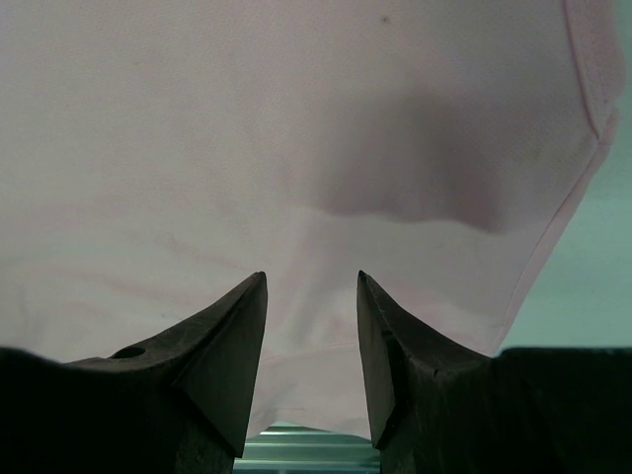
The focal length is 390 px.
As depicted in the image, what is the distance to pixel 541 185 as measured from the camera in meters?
0.168

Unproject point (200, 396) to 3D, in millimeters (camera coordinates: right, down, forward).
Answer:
(-24, 31, 74)

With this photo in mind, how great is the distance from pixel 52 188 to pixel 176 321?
9.8 cm

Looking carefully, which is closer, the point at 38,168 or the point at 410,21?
the point at 410,21

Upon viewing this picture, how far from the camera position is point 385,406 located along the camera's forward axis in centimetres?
7.9

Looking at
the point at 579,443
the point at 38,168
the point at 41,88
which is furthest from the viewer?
the point at 38,168

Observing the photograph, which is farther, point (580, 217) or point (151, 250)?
point (151, 250)

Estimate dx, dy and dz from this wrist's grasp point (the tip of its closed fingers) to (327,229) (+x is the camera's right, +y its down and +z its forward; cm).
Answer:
(0.7, -2.1, 3.9)

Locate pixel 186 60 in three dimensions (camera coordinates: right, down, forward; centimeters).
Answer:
(-5.3, -6.6, 14.7)

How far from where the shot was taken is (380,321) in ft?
0.313

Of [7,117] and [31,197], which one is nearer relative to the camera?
[7,117]

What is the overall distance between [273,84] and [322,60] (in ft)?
0.069

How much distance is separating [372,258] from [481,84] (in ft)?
0.303

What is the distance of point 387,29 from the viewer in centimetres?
13.7

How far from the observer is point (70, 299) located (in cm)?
22.5

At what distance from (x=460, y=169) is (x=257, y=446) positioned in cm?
27.0

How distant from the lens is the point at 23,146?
0.559 feet

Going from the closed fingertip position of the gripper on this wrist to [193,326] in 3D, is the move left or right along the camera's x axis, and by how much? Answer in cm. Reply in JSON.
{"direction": "left", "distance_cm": 2.6}

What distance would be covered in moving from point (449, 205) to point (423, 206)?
0.040 feet

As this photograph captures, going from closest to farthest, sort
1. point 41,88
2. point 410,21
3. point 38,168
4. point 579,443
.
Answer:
1. point 579,443
2. point 410,21
3. point 41,88
4. point 38,168

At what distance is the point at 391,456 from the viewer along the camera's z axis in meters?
0.079

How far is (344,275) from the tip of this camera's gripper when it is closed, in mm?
57

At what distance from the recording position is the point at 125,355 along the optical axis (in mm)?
72

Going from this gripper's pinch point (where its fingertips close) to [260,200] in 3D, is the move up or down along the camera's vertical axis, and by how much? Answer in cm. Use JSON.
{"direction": "up", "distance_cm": 3.4}

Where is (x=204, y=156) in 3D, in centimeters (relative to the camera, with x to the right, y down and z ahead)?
(-5.2, -3.4, 16.9)

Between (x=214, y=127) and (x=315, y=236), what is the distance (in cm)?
6.8

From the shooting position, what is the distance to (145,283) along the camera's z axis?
21.5 cm
